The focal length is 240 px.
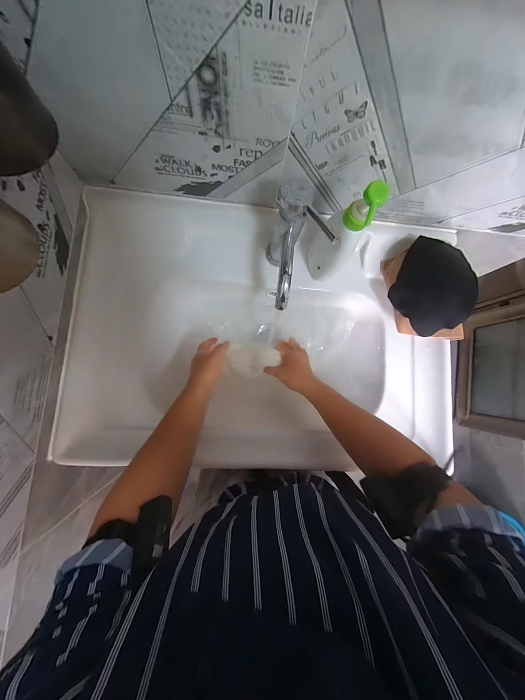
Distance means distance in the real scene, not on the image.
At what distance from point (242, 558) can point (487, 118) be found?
0.641 m

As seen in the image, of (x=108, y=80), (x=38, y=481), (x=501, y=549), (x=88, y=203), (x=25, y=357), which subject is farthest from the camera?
(x=88, y=203)

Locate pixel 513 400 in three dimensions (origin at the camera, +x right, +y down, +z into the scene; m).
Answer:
(1.118, 0.225, 1.082)

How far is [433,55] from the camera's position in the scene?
0.233 m

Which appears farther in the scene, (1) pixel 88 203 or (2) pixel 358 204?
(1) pixel 88 203

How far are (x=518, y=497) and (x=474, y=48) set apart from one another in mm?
1630

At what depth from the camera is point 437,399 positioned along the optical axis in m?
0.479

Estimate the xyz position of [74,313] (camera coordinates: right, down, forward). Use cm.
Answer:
(-32.4, -6.3, 42.0)

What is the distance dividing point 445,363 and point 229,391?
45.8 centimetres

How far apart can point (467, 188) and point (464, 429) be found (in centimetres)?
139.4

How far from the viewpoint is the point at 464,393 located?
1304 mm

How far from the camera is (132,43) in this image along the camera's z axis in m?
0.242

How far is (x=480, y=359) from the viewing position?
1.226m

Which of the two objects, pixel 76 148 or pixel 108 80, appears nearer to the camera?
pixel 108 80

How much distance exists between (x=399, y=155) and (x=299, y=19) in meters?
0.201

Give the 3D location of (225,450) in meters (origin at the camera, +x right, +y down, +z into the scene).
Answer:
(-0.086, 0.230, 0.559)

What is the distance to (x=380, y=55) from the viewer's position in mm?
236

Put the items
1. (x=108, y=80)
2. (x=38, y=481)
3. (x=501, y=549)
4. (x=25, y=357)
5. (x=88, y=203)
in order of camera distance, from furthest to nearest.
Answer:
(x=88, y=203)
(x=38, y=481)
(x=25, y=357)
(x=108, y=80)
(x=501, y=549)

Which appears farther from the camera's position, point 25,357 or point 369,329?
point 369,329

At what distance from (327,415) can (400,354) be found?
0.732 feet

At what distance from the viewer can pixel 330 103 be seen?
0.923 feet

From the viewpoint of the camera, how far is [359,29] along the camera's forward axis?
0.219 m

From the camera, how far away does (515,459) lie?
1.119 metres
